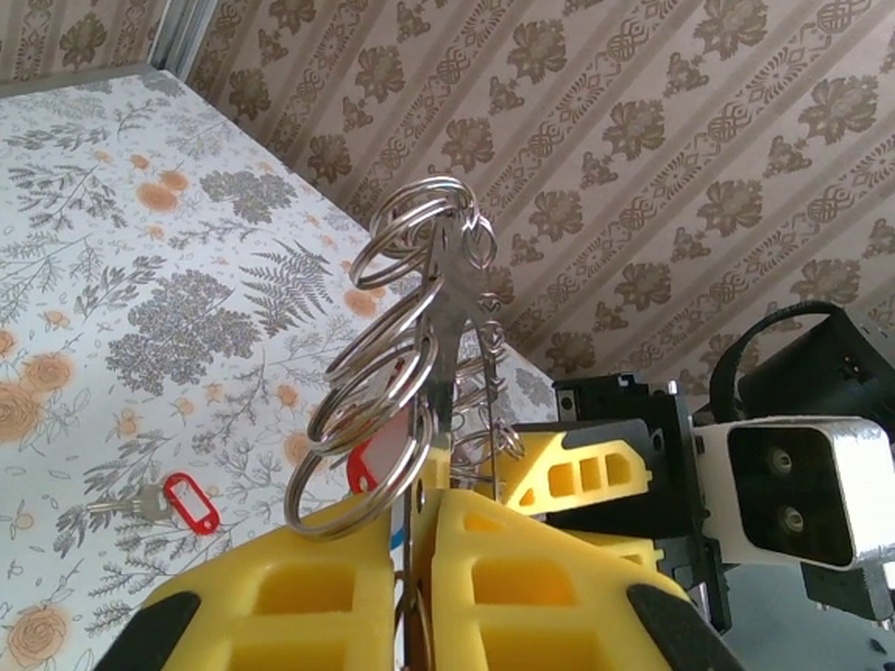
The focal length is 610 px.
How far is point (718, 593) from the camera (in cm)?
23.0
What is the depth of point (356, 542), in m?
0.07
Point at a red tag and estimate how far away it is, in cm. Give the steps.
Pixel: (183, 492)
Opposite edges: (169, 476), (213, 531)
Span in pixels = sqrt((213 - 169)^2 + (531 - 476)^2) = 70 px
Physical span ≈ 4.9 cm
Depth = focal length * physical span / span in pixels = 610 * 4.9 / 70 = 42.7 cm
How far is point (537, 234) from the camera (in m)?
0.78
